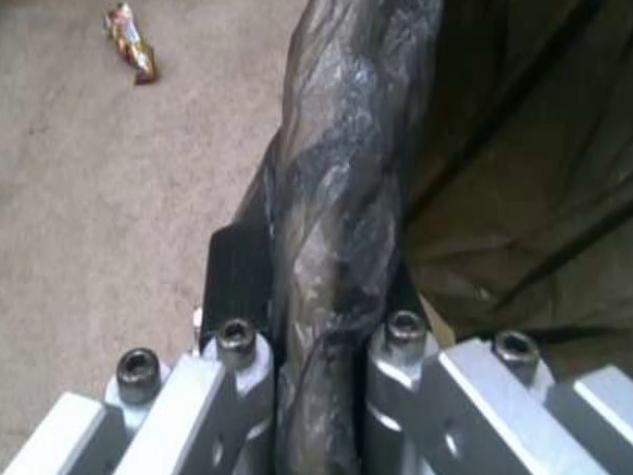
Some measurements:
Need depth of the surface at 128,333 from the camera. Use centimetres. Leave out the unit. 59.4
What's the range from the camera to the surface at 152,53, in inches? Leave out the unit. 34.5
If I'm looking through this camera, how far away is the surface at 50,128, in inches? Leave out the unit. 30.9
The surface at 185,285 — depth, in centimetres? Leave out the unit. 63.4
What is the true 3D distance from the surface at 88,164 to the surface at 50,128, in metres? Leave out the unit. 0.109
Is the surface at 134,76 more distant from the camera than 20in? yes
